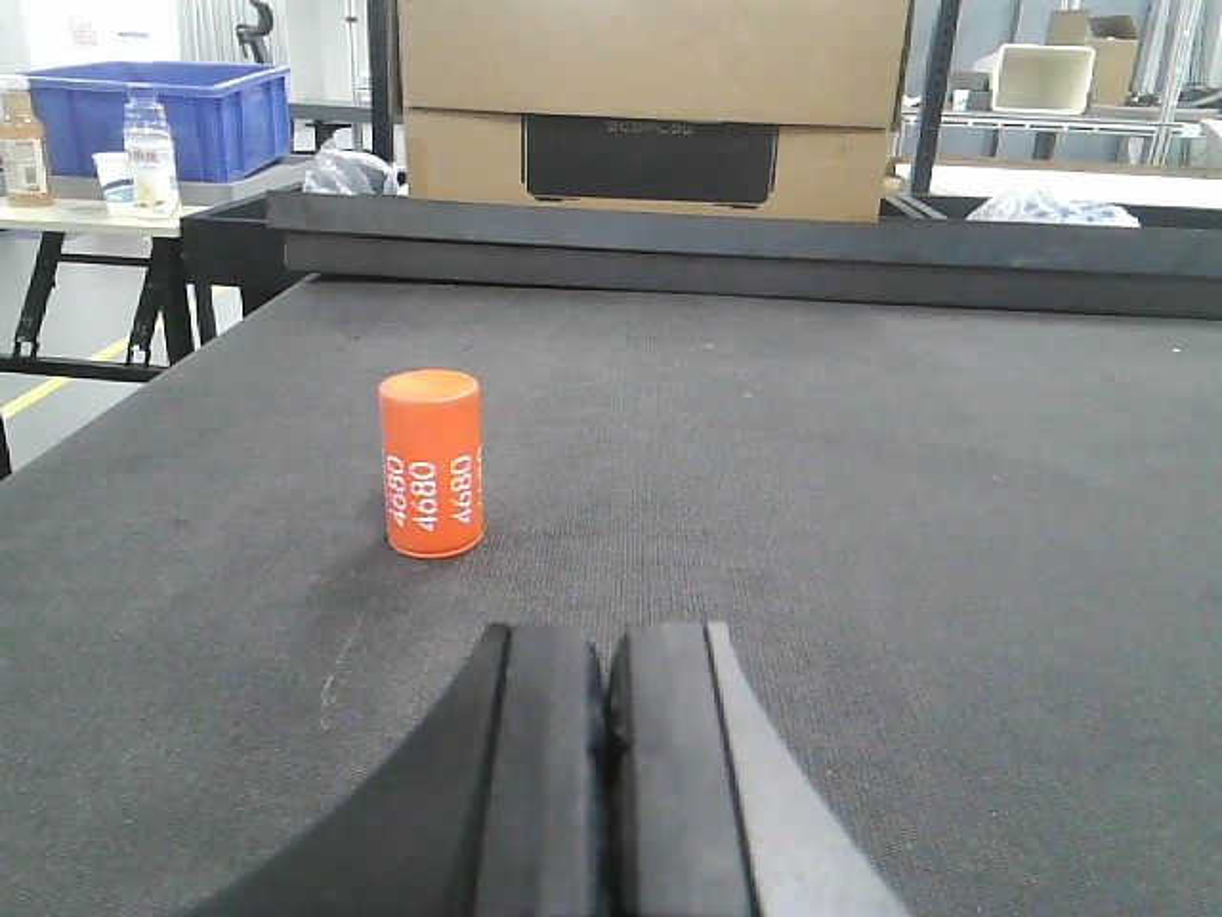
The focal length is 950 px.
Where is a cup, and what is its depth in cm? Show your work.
Position in the image: (115, 176)
Endpoints: (109, 152), (121, 214)
Span in the image = sqrt((121 - 109)^2 + (214 - 152)^2) = 63 px
Physical span: about 9.2 cm
Distance = focal length * physical span / span in the image = 950 * 9.2 / 63 = 138.7 cm
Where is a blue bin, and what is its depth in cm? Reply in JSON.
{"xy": [165, 113], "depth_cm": 136.5}
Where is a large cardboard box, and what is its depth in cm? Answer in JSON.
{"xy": [652, 106], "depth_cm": 88.4}
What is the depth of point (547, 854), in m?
0.072
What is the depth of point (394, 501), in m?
0.436
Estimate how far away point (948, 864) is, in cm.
29.2
